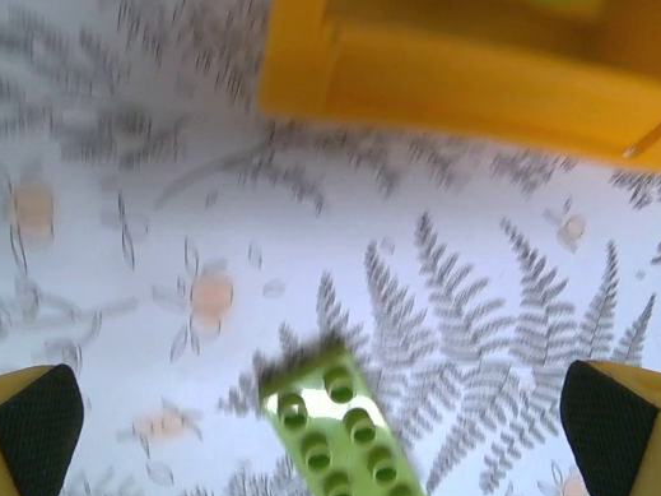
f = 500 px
<question>What's the sideways correction so the jaws line up with the lime green lego @ (338, 439) in inches?</question>
<answer>0.3 inches to the right</answer>
<question>How far back from the lens is the lime green lego @ (338, 439) in inches?</question>
<answer>6.2 inches</answer>
